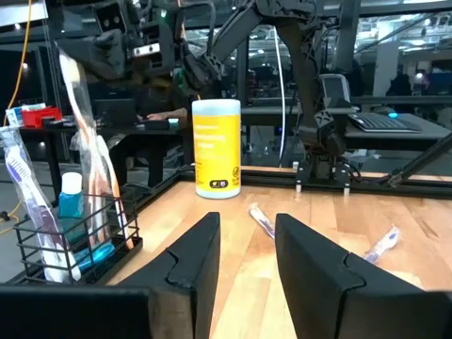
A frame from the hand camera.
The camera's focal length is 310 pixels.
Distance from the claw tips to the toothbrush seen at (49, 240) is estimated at 12.6 in.
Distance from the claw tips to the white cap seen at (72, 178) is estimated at 13.3 in.
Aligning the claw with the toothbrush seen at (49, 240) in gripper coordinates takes 8.1 in left and 5.4 in down.
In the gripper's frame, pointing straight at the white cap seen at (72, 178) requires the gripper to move down.
